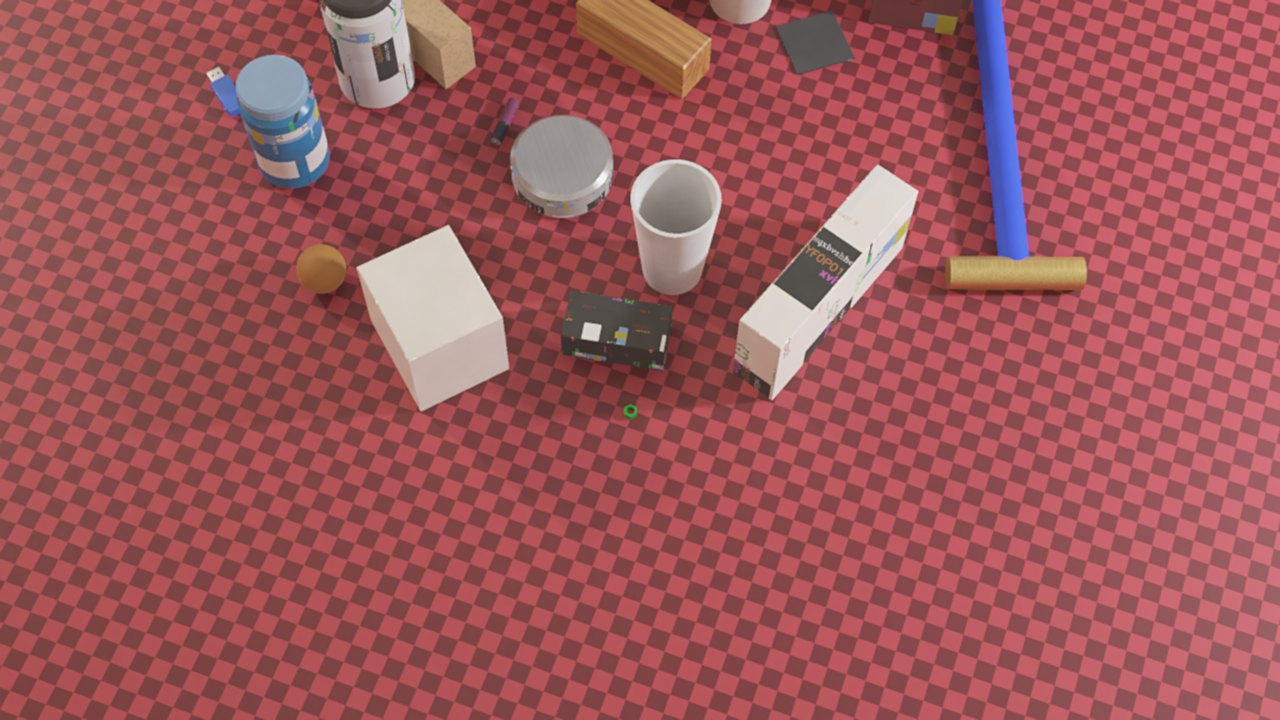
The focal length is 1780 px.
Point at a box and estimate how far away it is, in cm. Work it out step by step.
Pixel: (823, 282)
Edges: (740, 377), (906, 184)
Size in pixels = √((906 − 740)² + (377 − 184)²) = 255 px
Physical size ≈ 20.0 cm
Distance from the camera = focal length × physical size / size in pixels = 1780 × 20.0 / 255 = 139.6 cm
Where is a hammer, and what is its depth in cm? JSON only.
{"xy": [1006, 184], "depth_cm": 147.7}
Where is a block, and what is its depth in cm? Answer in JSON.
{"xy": [647, 41], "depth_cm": 151.1}
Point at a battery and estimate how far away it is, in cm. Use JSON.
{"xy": [505, 121], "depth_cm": 151.8}
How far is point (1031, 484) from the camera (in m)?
1.385
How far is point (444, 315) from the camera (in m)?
1.345
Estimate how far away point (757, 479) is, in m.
1.385
